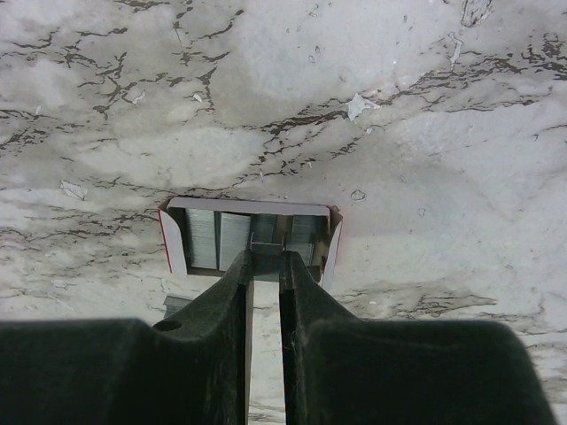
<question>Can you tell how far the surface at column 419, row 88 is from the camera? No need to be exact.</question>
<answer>The camera is 116 mm from the surface at column 419, row 88.</answer>
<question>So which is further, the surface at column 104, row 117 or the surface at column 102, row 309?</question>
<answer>I think the surface at column 102, row 309.</answer>
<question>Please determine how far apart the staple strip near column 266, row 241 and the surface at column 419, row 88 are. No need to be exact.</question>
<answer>~83 mm</answer>
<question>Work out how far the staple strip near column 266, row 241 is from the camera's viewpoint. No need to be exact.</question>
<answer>I'd estimate 150 mm.</answer>
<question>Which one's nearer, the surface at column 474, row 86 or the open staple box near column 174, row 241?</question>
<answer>The surface at column 474, row 86, it seems.</answer>
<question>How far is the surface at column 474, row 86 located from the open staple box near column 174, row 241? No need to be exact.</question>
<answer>126 mm</answer>
